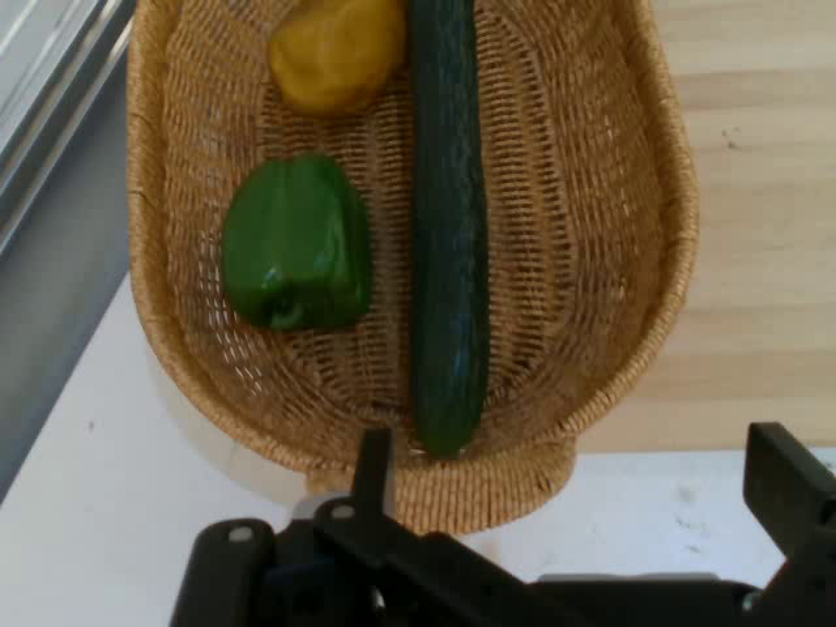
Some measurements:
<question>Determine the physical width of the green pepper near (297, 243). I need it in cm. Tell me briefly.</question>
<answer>7.7 cm or so.</answer>
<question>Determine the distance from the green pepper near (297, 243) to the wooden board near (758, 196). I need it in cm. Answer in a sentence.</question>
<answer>I get 25.0 cm.</answer>
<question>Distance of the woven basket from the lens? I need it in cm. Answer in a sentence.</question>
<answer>It's about 40.7 cm away.</answer>
